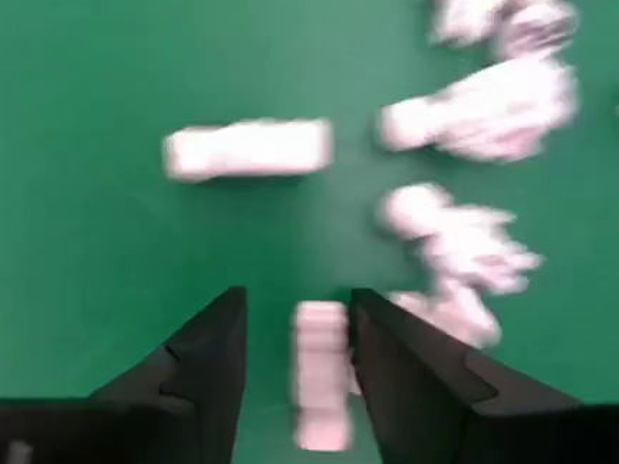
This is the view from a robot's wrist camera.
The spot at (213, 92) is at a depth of 11.3 cm.
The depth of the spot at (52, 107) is 10.9 cm.
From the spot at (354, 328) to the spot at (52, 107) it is 9.0 cm.
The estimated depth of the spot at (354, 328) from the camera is 10.3 cm.
